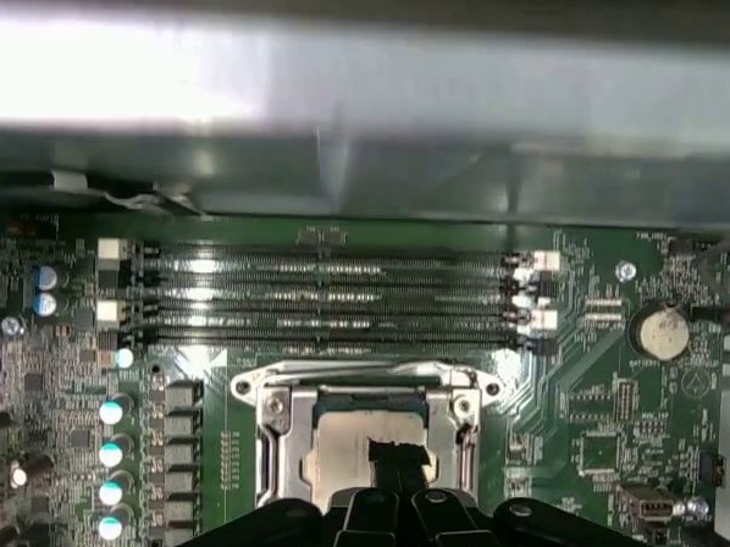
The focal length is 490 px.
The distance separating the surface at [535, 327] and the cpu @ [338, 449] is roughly 3.3 inches.
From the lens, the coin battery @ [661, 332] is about 7.3 inches away.
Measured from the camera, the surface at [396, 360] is 7.2 inches away.
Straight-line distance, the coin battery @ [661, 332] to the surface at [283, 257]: 5.8 inches.
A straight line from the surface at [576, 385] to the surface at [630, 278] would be 1.9 inches long.
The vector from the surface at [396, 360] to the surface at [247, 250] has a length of 2.7 inches.
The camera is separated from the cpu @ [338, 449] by 6.9 inches.
